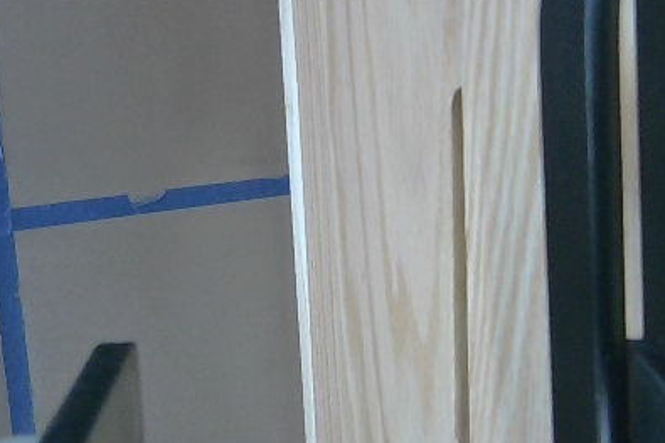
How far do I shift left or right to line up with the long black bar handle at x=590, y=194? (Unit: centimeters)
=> right by 3.6
